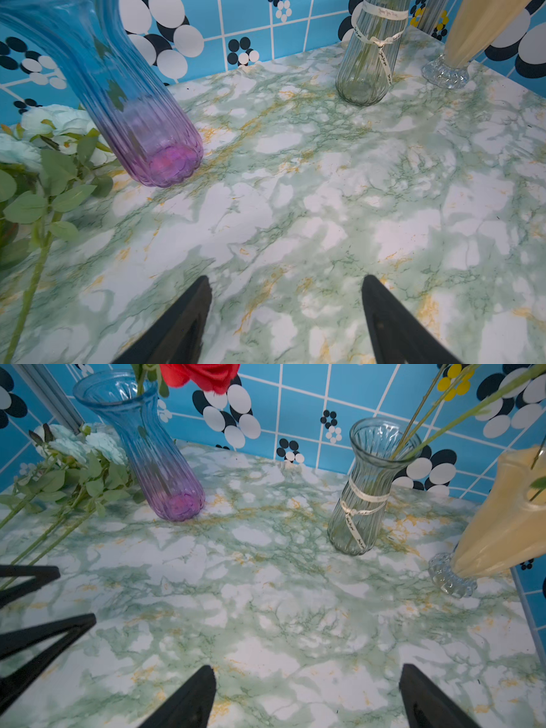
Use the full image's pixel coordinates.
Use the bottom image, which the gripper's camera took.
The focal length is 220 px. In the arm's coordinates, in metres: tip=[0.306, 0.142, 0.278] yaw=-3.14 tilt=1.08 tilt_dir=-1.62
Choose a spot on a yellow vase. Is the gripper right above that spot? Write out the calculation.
Yellow vase: pixel (517, 525)
Going straight down, the gripper lands at: (286, 704)
Error right in the picture ≈ 0.266 m
Error up in the picture ≈ 0.167 m
Picture right, in the arm's axes = (cos(yaw), sin(yaw)) = (cos(-3.14), sin(-3.14)) = (-1.000, -0.002)
Picture up, in the arm's axes = (-sin(yaw), cos(yaw)) = (0.002, -1.000)
Move = error right * picture right + error up * picture up = 0.266 * (-1.000, -0.002) + 0.167 * (0.002, -1.000) = (-0.266, -0.168) m
Target = tip + move = (0.306, 0.142) + (-0.266, -0.168) = (0.040, -0.026) m
Length of the move = sqrt((-0.266)^2 + (-0.168)^2) = 0.315 m
Lined up (within 0.02 m)? 0.315 >= 0.02, so no
